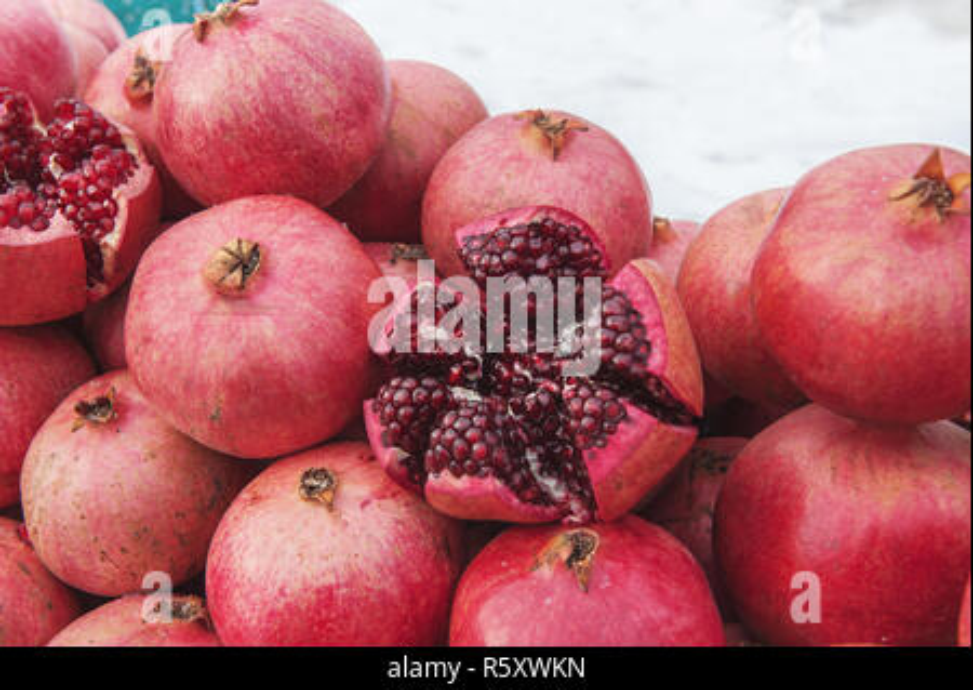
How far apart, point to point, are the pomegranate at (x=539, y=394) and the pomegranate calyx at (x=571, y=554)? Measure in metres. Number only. 0.057
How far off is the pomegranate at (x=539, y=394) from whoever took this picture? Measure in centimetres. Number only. 40.7
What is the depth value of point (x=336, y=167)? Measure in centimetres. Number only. 48.9
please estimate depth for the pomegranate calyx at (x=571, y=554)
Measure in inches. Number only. 14.9
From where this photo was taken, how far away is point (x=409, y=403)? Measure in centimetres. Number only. 41.1
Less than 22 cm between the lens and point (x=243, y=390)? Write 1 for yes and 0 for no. 0
